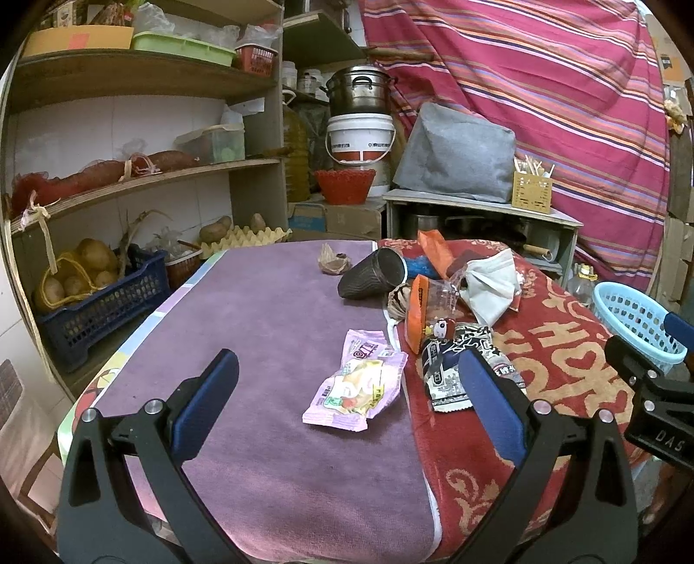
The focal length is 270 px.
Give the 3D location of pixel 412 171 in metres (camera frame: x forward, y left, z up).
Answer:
(1.056, -0.276, 0.445)

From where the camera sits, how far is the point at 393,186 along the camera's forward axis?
3.861 feet

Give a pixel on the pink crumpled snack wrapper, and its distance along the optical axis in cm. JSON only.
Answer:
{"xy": [356, 382], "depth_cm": 20.9}

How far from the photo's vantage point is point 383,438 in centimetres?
18.1

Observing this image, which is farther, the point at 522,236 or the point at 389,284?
the point at 522,236

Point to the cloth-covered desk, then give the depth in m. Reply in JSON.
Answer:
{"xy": [269, 304], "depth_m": 0.380}

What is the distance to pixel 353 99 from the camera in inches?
37.37

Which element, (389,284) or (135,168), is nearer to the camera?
(389,284)

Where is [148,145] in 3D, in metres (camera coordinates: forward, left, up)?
(0.569, 0.595, 0.390)

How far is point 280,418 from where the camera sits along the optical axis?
201mm

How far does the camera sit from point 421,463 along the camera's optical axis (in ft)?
0.511

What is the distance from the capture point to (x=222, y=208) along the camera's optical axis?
0.964m

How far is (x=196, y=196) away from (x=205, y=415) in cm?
95.5

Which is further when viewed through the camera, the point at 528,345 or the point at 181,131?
the point at 181,131

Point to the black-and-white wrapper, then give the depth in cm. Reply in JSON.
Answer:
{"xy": [451, 369], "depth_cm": 22.6}

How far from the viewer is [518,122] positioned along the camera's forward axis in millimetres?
890

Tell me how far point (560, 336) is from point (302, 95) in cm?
125.8

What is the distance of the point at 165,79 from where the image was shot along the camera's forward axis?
1.475 feet

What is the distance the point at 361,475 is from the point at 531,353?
23.1 cm

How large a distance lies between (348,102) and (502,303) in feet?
3.393
